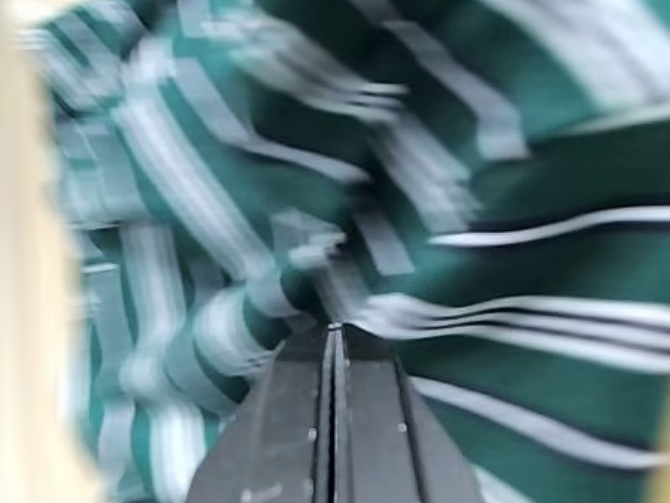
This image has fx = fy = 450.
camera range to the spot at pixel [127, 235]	0.17 m
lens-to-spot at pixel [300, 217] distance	0.12 m
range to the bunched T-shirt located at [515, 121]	0.10 m
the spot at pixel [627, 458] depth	0.08 m
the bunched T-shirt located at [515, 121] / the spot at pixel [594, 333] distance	0.05 m
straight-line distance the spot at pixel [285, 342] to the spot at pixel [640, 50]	0.08 m
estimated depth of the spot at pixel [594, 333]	0.09 m
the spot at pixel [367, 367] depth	0.07 m
